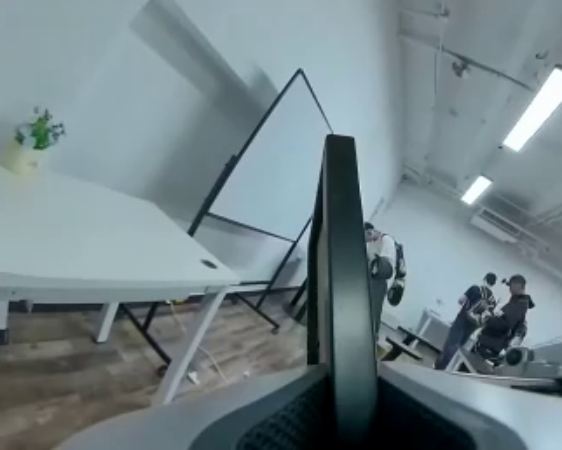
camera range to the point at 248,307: 2.65 m
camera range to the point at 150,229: 0.91 m
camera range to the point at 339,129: 2.26 m
